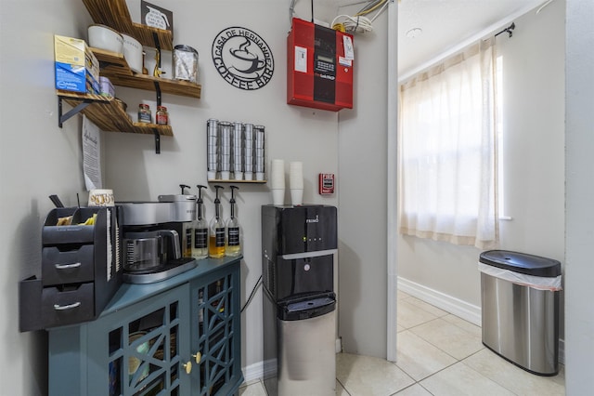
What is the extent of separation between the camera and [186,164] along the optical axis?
1.39m

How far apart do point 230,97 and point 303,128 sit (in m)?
0.54

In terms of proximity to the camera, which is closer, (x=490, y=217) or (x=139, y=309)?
(x=139, y=309)

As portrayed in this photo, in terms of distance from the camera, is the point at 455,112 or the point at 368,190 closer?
the point at 368,190

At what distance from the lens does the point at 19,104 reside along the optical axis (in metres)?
0.62

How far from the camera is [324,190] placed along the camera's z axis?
5.75ft

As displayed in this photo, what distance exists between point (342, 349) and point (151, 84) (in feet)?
7.26

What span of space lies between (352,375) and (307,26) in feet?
7.70

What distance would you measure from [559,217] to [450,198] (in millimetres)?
760

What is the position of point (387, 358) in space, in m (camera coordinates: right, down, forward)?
(0.68, 1.21, 1.73)

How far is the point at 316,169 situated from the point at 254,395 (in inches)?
60.5

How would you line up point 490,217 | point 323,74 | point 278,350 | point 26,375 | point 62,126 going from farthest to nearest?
point 490,217 > point 323,74 > point 278,350 > point 62,126 > point 26,375

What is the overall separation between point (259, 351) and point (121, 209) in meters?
1.29

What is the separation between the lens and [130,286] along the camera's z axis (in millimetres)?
893

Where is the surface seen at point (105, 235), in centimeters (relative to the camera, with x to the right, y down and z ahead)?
(-61, 12, 73)

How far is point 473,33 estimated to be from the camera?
2.18 meters

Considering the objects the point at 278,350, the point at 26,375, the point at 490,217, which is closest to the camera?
the point at 26,375

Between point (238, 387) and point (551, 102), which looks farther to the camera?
point (551, 102)

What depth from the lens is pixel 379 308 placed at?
174 cm

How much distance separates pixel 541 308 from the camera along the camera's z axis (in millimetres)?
1559

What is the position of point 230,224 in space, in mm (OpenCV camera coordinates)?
(-408, 163, 1411)

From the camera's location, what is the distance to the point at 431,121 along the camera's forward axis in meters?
2.57

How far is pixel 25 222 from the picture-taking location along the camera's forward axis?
2.11ft
